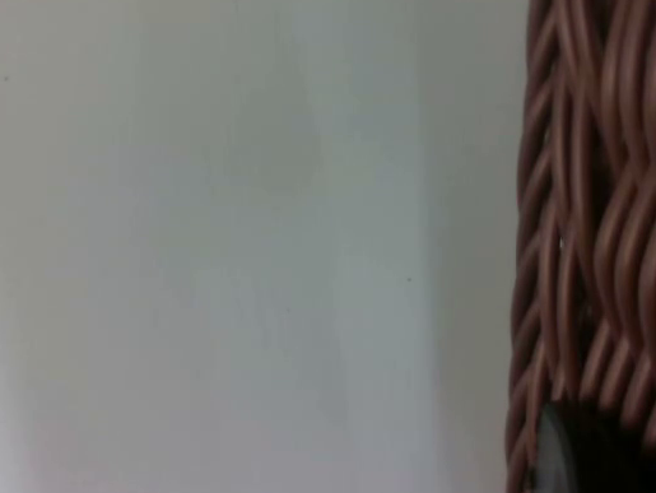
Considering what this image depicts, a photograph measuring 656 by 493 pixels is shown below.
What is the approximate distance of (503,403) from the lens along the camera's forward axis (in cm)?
28.0

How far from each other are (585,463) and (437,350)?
0.14 metres

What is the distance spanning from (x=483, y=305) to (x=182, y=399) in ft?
0.35

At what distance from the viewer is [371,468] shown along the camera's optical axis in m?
0.26

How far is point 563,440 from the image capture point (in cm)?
12.6

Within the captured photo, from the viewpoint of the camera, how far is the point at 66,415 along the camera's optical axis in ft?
0.70

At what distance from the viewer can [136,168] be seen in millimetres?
212

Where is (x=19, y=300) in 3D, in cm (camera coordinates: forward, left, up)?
(20.5, 8.1, -1.4)

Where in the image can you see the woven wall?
[618,214]

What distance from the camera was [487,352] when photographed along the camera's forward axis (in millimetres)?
273

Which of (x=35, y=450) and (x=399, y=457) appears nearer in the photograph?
(x=35, y=450)

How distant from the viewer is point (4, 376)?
206 mm

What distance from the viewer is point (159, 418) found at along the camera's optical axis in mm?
226

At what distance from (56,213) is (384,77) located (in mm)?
102

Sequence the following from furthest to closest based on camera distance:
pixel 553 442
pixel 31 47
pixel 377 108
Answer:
pixel 377 108 → pixel 31 47 → pixel 553 442

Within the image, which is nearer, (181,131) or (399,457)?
(181,131)

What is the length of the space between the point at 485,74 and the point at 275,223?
0.08 meters

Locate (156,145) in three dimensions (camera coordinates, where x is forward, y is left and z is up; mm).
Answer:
(213, 47, 28)
